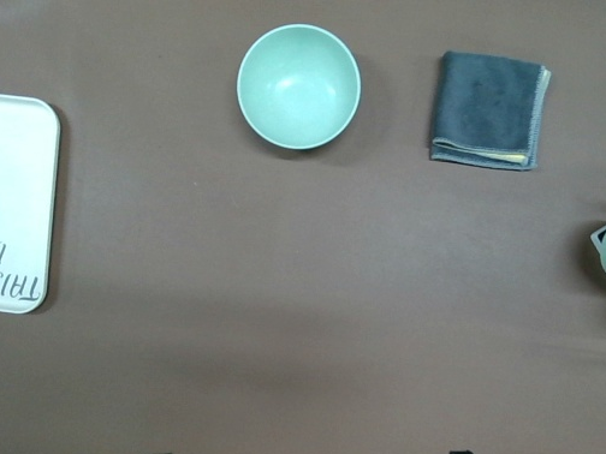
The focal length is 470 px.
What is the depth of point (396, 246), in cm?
56.1
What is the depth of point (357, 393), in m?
0.573
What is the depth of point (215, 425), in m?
0.583
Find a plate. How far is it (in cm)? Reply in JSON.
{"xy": [9, 135], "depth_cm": 57.2}
